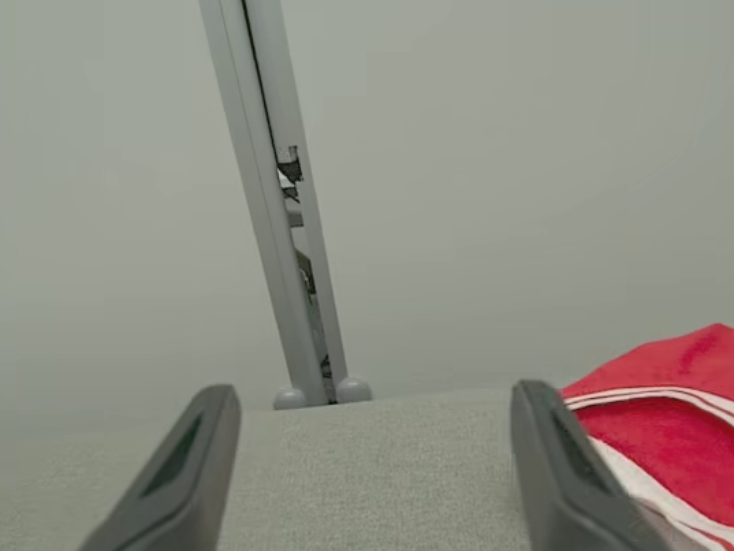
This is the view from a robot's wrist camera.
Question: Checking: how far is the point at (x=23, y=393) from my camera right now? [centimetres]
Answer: 75.6 centimetres

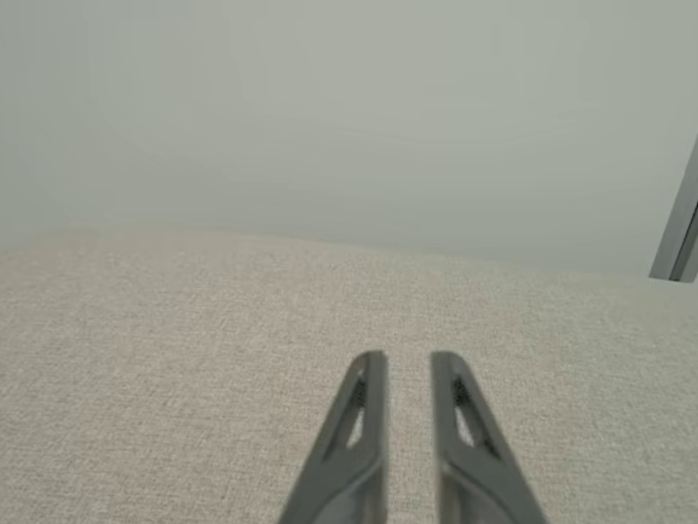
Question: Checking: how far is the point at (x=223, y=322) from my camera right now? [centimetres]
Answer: 35.4 centimetres

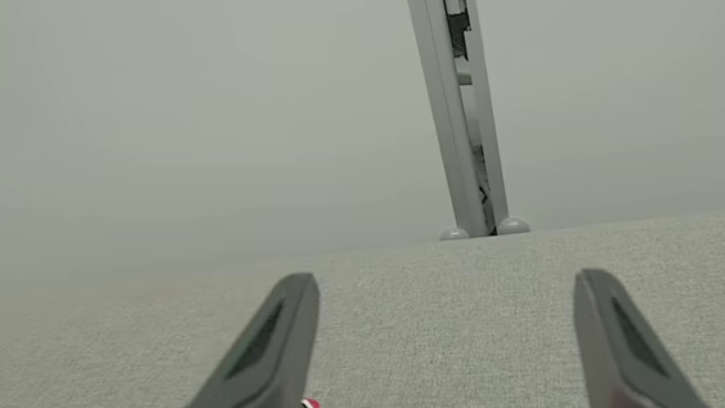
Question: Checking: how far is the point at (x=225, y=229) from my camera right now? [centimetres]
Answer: 83.1 centimetres

